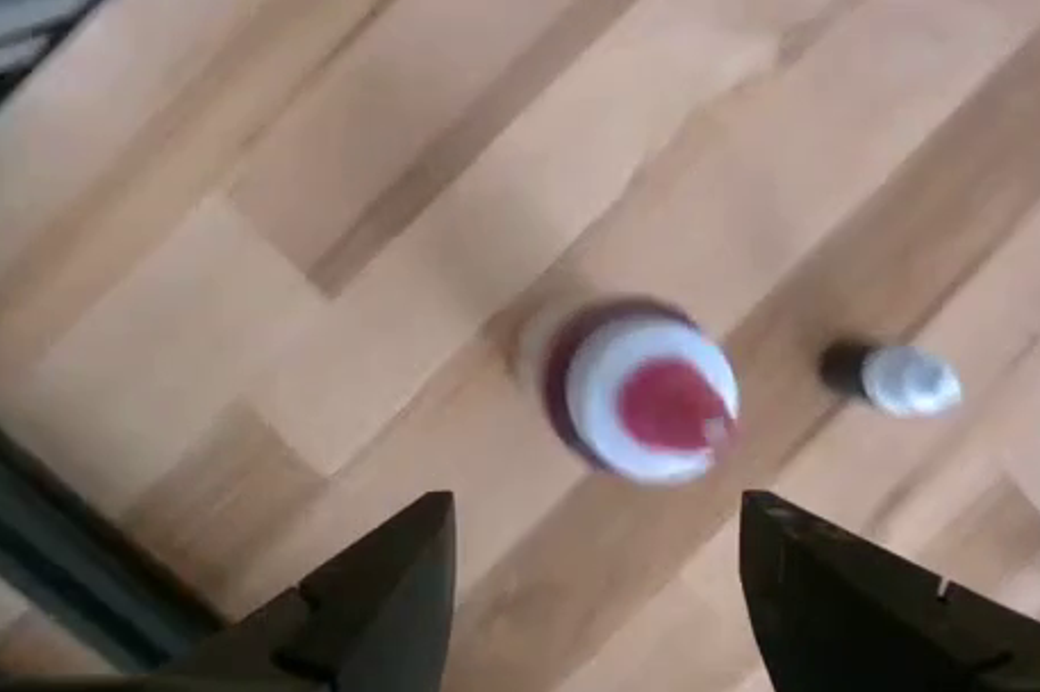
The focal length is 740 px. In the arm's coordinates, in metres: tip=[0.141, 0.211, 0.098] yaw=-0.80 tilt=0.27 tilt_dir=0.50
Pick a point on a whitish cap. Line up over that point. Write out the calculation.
Whitish cap: at (642, 392)
Spot straight below the gripper: (539, 421)
Error right in the image ≈ 0.008 m
Error up in the image ≈ 0.017 m
Image right, in the arm's axes = (cos(yaw), sin(yaw)) = (cos(-0.80), sin(-0.80)) = (0.697, -0.717)
Image up, in the arm's axes = (-sin(yaw), cos(yaw)) = (0.717, 0.697)
Move = error right × image right + error up × image up = 0.008 × (0.697, -0.717) + 0.017 × (0.717, 0.697) = (0.018, 0.006) m
New position = tip + move = (0.141, 0.211) + (0.018, 0.006) = (0.159, 0.217) m
Length of the move = √(0.018² + 0.006²) = 0.019 m
Already lined up (within 0.02 m)? 0.019 < 0.02, so yes
